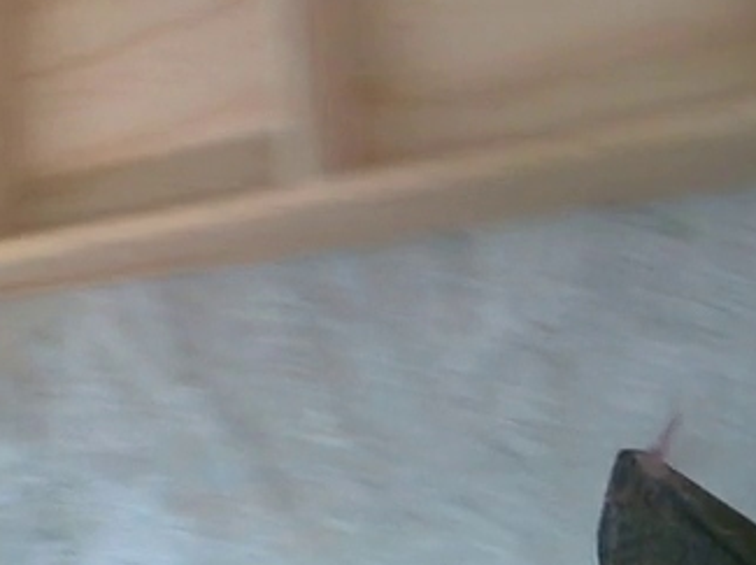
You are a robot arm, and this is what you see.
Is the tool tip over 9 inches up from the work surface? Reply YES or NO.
NO
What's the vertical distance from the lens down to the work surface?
The camera is at 9.1 inches.
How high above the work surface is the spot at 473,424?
It's 0.0 inches up.
